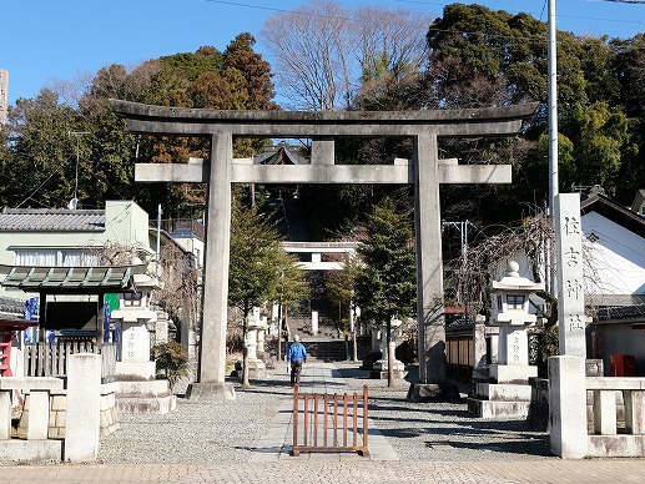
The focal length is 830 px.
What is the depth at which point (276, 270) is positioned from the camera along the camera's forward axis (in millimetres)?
32707

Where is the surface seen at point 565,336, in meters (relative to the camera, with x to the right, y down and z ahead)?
(4.03, 1.56, 13.70)

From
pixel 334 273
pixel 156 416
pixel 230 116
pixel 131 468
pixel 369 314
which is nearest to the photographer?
pixel 131 468

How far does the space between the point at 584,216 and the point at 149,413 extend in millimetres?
24808

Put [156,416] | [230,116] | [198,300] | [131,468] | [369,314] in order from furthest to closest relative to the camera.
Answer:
1. [198,300]
2. [369,314]
3. [230,116]
4. [156,416]
5. [131,468]

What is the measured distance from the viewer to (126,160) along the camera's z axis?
50.2m

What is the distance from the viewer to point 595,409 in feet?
42.1

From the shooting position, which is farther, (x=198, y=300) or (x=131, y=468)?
(x=198, y=300)

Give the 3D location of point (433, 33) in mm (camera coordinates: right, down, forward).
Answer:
(7701, -14494, 57377)

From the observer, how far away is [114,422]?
1577 cm

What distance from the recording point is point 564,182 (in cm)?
4863

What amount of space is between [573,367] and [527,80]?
38.7m

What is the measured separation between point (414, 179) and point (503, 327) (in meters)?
4.97

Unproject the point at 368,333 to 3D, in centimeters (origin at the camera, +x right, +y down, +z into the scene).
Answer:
(318, 632, 5689)

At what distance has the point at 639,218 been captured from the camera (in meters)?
36.8

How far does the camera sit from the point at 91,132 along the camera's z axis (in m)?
50.4

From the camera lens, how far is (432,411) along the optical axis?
19.8 m

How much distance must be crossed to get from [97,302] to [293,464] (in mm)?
7101

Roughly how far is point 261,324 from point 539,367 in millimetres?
23032

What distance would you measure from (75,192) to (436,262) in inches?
1272

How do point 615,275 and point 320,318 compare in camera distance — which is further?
point 320,318

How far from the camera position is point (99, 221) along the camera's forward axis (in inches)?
1432

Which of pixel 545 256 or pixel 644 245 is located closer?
pixel 545 256
